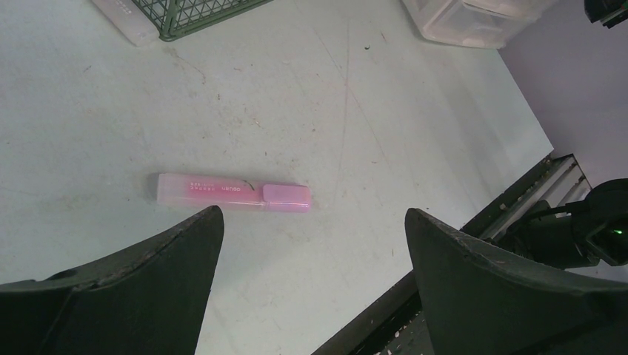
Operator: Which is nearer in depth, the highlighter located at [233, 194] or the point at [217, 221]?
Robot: point at [217, 221]
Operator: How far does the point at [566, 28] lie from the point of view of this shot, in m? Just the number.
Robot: 0.564
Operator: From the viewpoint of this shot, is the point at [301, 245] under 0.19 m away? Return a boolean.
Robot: false
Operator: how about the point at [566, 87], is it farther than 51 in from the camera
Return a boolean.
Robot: false
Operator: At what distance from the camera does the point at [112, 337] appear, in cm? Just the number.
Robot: 7.0
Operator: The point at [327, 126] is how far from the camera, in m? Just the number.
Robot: 0.324
